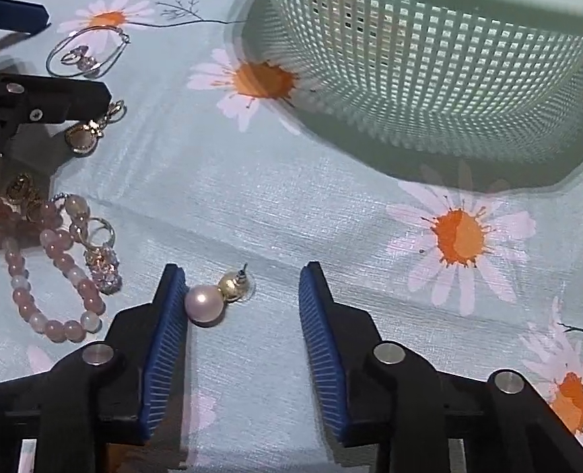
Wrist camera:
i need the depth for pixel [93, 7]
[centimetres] 19.8 cm.
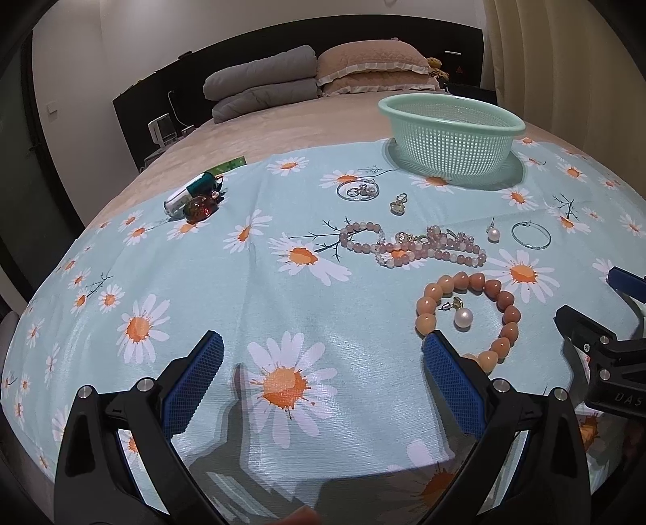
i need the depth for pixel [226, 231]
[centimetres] 24.2 cm.
